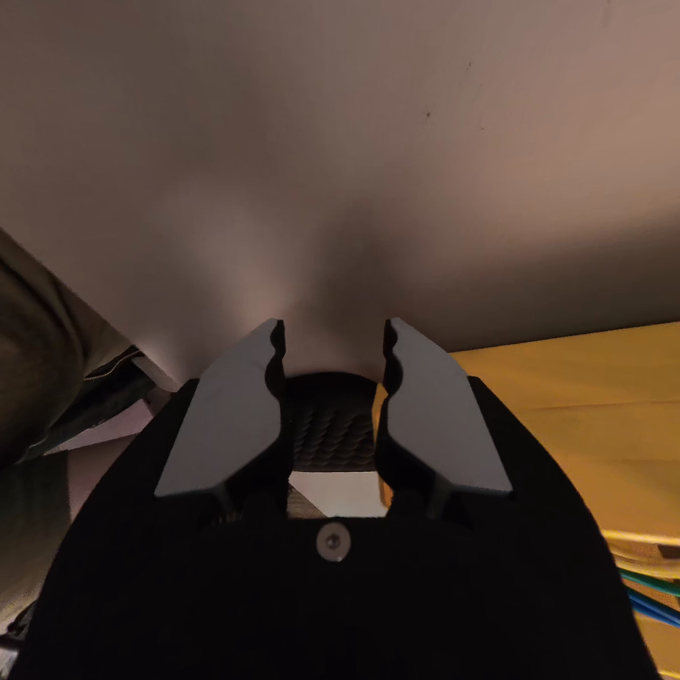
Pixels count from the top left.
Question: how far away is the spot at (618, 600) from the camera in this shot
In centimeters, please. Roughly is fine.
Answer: 5 centimeters from the camera.

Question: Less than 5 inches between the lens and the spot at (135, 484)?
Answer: Yes

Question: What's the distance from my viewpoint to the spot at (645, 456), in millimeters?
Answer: Estimated at 102 millimeters.

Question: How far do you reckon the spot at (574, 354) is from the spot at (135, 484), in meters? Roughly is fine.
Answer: 0.19 meters or so.

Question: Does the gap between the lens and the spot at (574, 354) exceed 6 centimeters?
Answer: Yes

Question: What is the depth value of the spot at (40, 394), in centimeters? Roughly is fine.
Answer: Around 30 centimeters.

